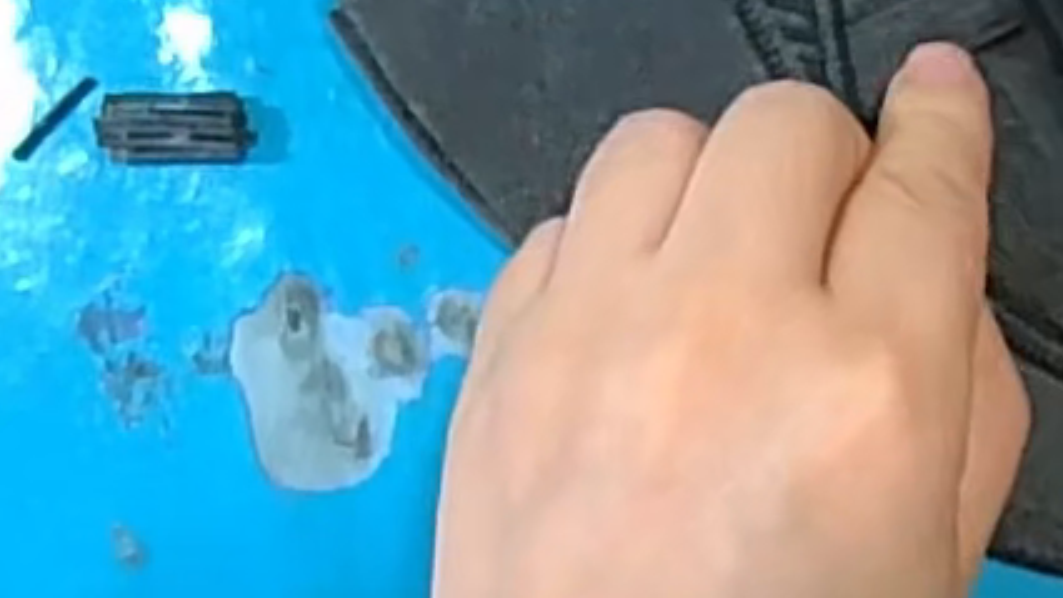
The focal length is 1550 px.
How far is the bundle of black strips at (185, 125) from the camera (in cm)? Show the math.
Edges: (94, 131), (255, 131)
Actual size ≈ 2.9 cm
Apparent size = 255 - 94 = 161 px
Distance from the camera = focal length · actual size / apparent size = 1550 · 2.9 / 161 = 27.9 cm
